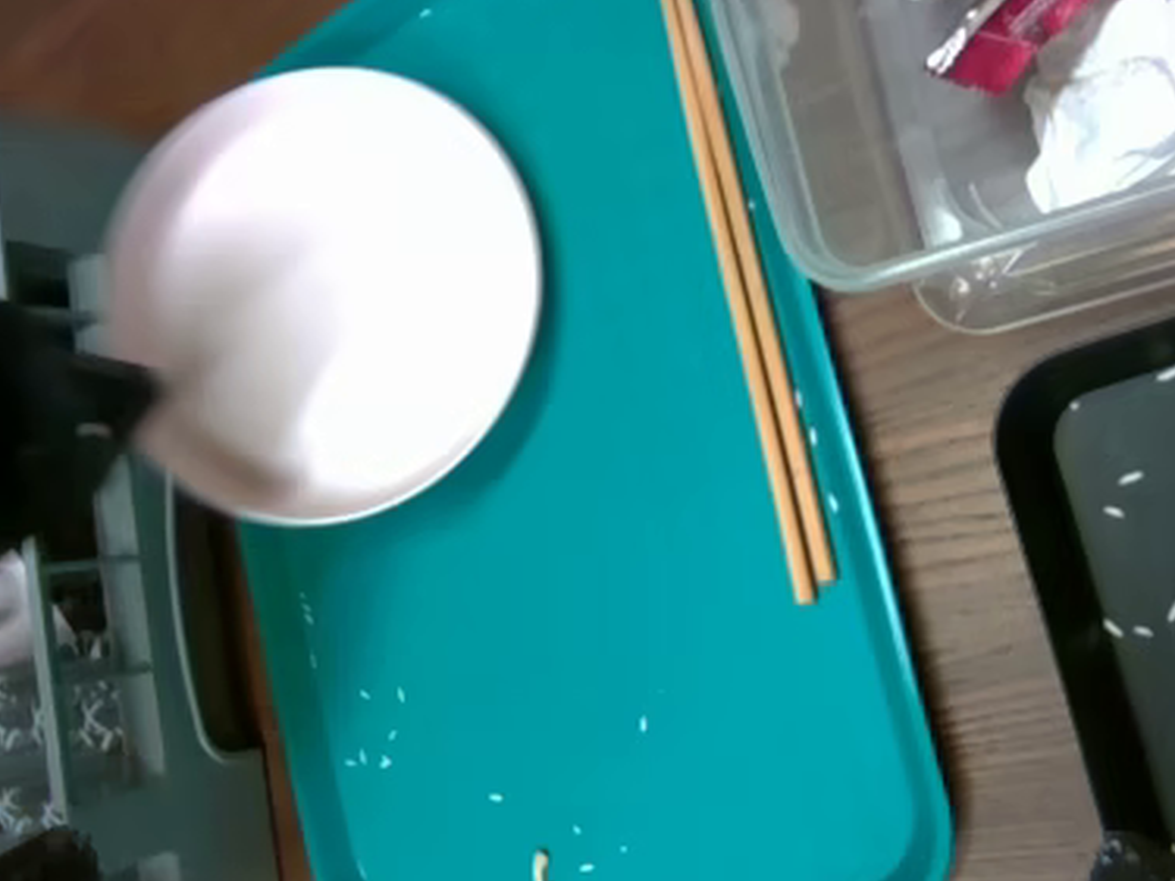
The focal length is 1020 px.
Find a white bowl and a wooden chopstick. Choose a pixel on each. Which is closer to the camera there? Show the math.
White bowl: at (324, 233), depth ≈ 43.8 cm
Wooden chopstick: at (672, 10), depth ≈ 36.9 cm
Comparison: 36.9 < 43.8
Closer to the camera: wooden chopstick
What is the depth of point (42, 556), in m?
0.442
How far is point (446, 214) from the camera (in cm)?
42.0
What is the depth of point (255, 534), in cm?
49.7
